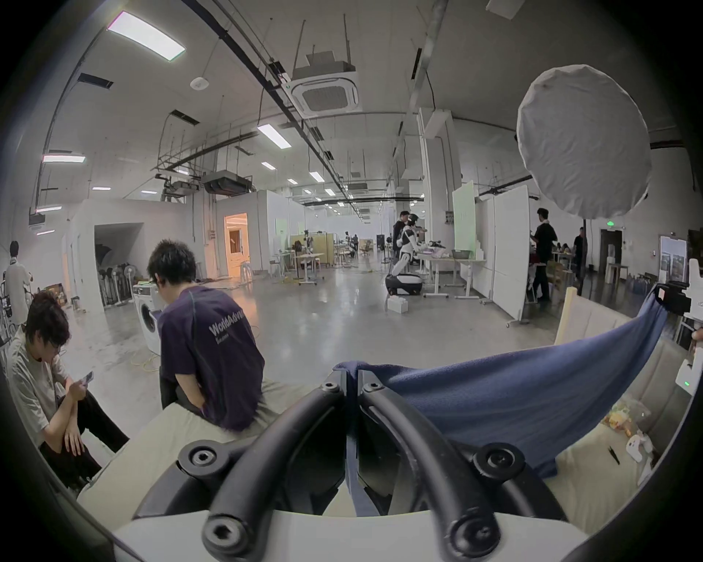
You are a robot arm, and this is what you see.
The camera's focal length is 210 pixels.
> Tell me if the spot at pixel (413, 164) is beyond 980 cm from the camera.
nope
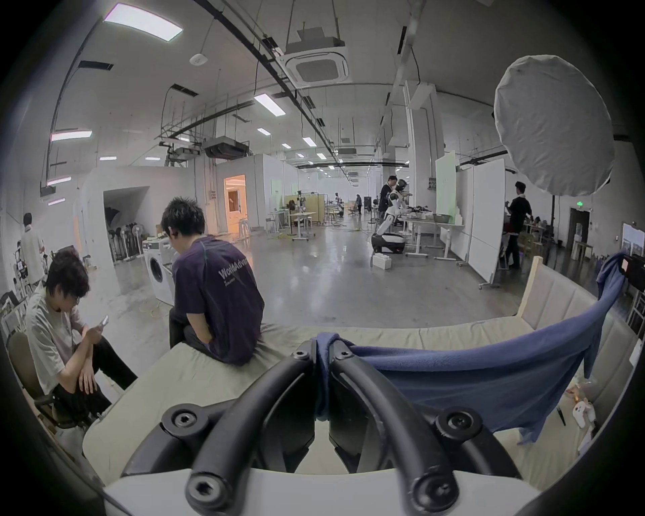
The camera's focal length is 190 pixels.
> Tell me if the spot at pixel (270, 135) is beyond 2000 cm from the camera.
nope
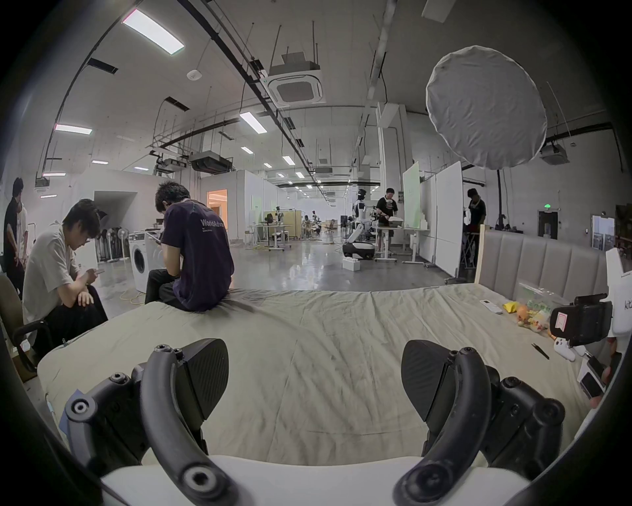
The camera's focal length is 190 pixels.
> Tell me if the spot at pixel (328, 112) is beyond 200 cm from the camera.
yep
